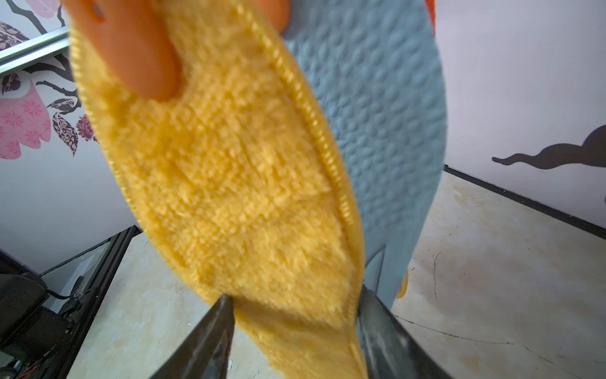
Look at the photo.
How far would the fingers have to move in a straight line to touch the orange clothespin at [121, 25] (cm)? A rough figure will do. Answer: approx. 10 cm
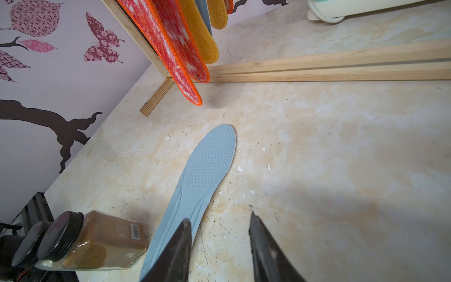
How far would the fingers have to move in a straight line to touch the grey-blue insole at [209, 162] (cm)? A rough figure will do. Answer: approx. 16 cm
